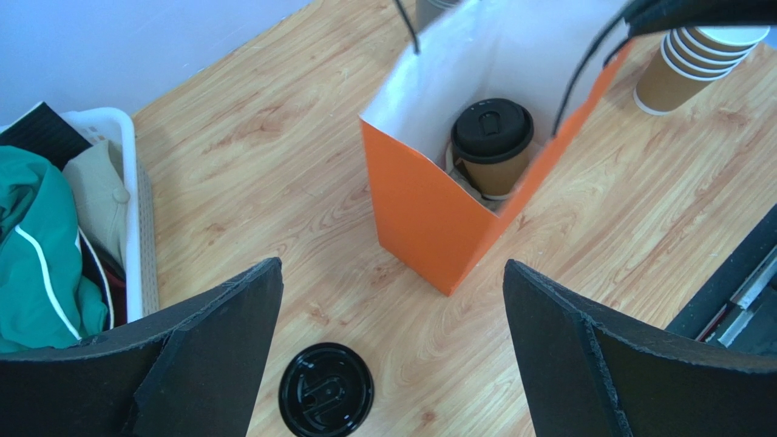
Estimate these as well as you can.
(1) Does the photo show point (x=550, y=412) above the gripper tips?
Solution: No
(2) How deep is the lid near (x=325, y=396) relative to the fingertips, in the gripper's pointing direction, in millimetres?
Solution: 34 millimetres
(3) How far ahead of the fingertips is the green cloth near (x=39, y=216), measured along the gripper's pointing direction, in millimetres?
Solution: 141 millimetres
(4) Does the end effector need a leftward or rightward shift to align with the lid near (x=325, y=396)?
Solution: Left
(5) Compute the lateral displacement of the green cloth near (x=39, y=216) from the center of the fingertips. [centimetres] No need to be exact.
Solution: Left: 31 centimetres
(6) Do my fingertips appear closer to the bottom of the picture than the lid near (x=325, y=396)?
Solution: No
